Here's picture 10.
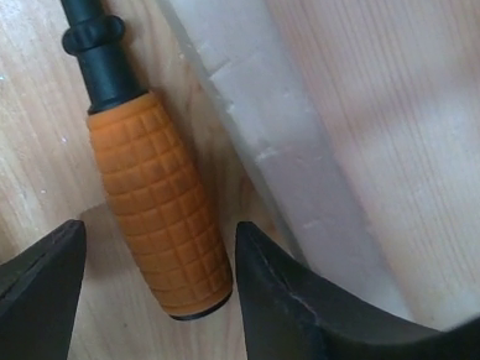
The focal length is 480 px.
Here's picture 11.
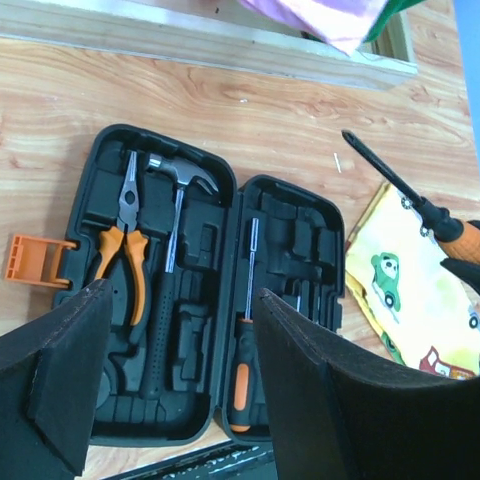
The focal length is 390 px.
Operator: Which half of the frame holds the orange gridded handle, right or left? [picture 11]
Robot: right
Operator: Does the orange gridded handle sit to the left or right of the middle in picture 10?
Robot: left
